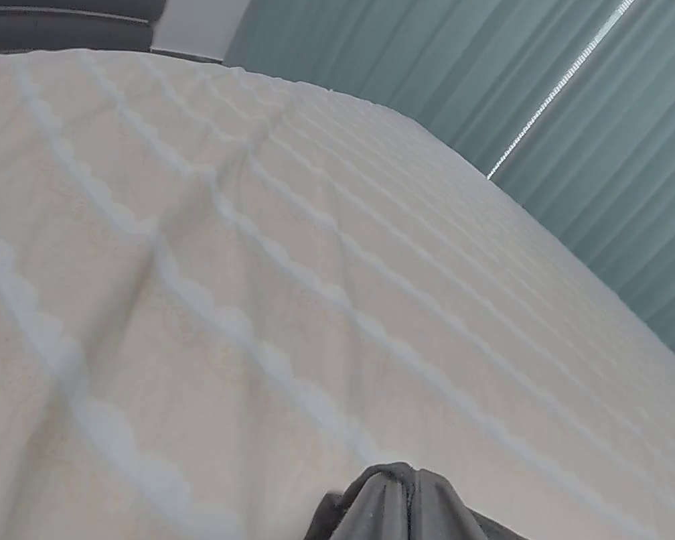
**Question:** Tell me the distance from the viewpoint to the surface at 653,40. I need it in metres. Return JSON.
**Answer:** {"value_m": 0.840}

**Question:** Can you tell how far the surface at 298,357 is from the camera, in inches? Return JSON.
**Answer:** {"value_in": 7.2}

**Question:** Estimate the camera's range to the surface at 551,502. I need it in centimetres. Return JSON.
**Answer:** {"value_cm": 17.1}

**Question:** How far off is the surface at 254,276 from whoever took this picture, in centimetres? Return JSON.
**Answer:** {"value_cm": 21.7}

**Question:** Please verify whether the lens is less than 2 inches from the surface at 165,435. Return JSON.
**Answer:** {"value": false}

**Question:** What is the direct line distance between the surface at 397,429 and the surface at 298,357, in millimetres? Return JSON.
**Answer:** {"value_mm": 67}

